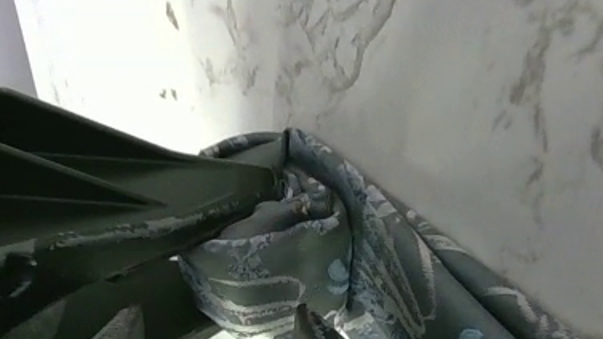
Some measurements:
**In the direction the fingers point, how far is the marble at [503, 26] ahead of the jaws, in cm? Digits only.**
1.0

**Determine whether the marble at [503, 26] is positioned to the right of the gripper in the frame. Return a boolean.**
True

